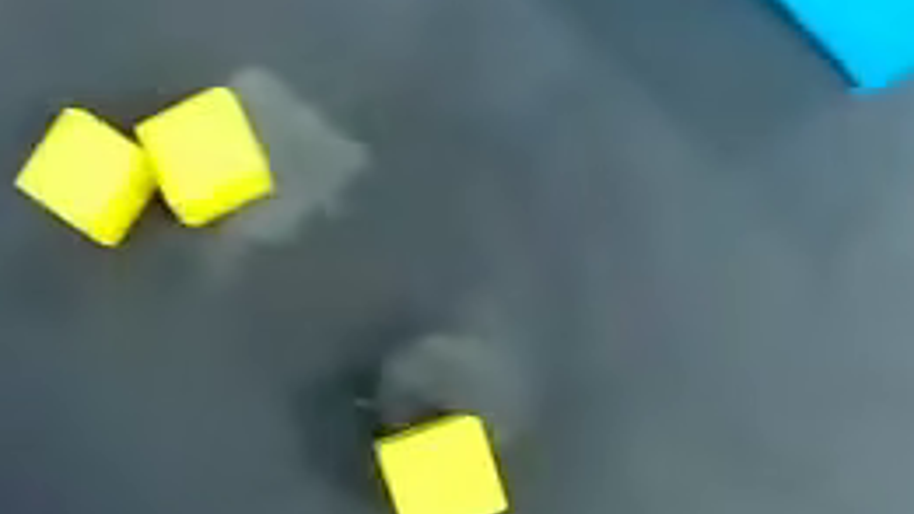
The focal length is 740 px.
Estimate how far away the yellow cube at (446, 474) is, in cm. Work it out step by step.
Real size ≈ 3.0 cm
Opposite edges: (391, 493), (491, 460)
Apparent size = √((491 - 391)² + (493 - 460)²) = 105 px
Distance = focal length × real size / apparent size = 740 × 3.0 / 105 = 21.1 cm
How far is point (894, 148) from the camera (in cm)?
27.8
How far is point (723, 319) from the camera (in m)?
0.26
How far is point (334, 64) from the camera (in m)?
0.25
